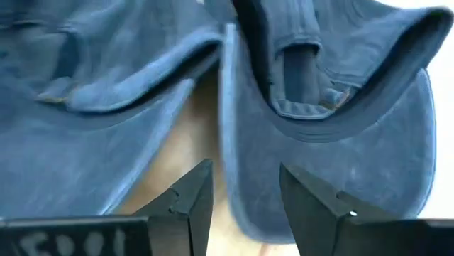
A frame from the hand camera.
Horizontal and vertical move so the jaws point at the hat located at 327,103? Report lengths in mm. Leave out the unit. Use signs: + is right and up.
72, 11

How far ahead of the fingertips, along the approach axis, is the hat located at 327,103? Report lengths in mm. Leave out the unit.
93

